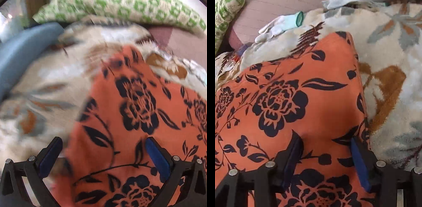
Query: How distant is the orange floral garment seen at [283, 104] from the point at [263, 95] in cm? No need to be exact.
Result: about 4 centimeters
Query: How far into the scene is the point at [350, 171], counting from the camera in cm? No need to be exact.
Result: about 9 centimeters
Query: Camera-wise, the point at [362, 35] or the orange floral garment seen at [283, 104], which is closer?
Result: the orange floral garment seen at [283, 104]
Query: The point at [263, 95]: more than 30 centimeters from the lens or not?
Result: no
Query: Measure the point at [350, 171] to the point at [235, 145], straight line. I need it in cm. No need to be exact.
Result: about 15 centimeters
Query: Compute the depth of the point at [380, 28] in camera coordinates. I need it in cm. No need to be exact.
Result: about 18 centimeters
